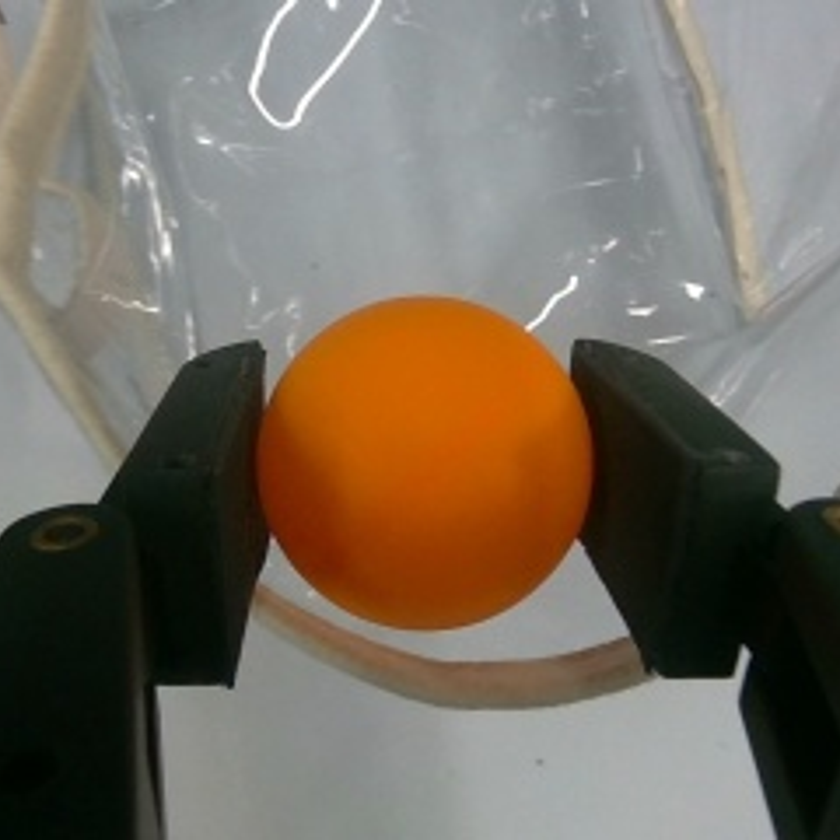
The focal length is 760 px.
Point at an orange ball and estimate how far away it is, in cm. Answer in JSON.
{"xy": [421, 449], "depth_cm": 8.8}
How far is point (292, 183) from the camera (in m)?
0.317
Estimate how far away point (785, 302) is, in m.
0.291
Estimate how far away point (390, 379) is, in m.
0.091
